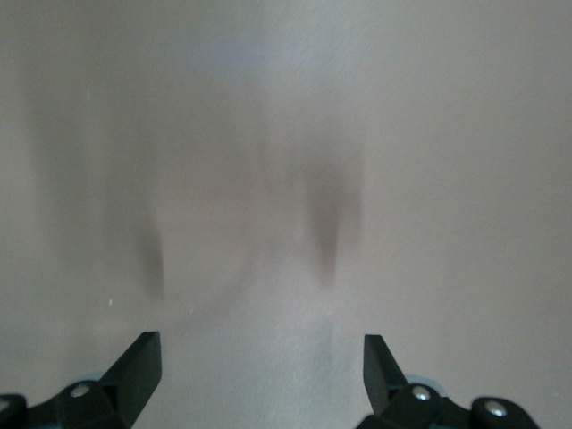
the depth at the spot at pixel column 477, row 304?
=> About 7.8 inches.
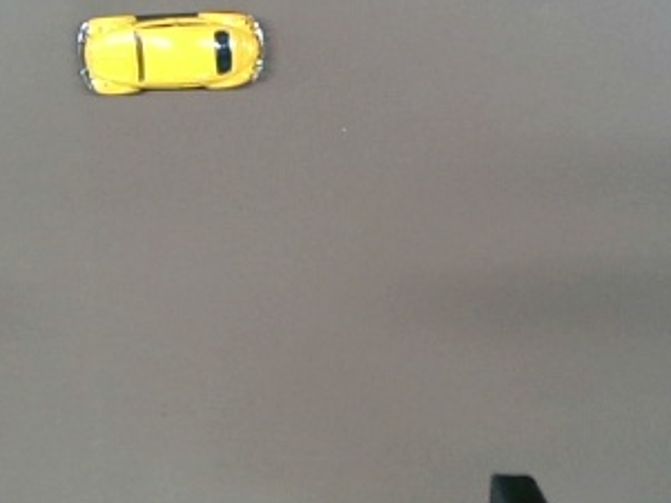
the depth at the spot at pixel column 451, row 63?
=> About 21.3 inches.
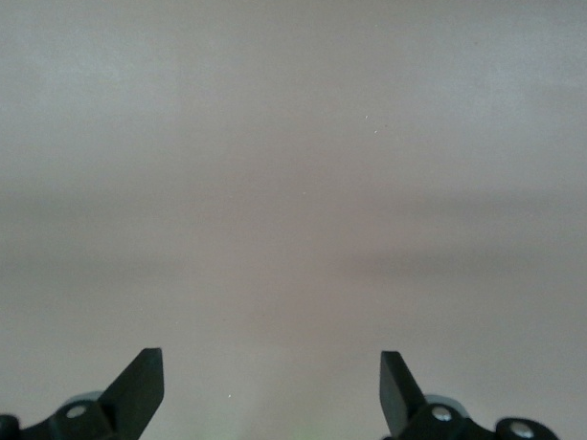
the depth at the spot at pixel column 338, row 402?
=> About 24.0 inches.
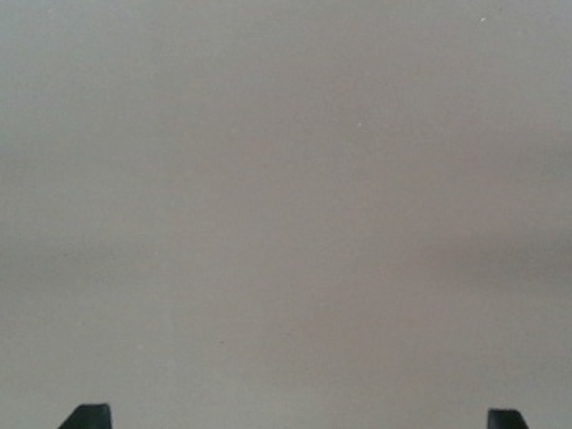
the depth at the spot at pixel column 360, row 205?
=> About 21.2 inches.
